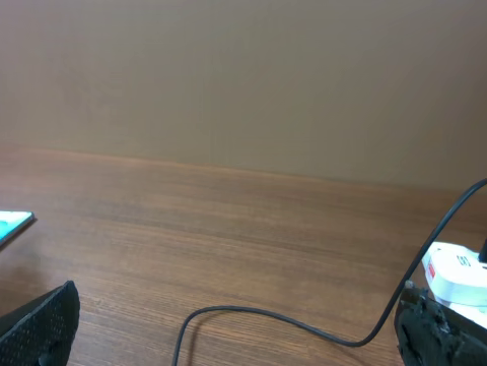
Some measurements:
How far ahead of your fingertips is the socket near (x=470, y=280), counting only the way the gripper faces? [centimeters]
16.0 centimeters

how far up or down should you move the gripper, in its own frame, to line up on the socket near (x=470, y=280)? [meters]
0.131 meters down

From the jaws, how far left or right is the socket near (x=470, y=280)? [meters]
0.208 meters to the right

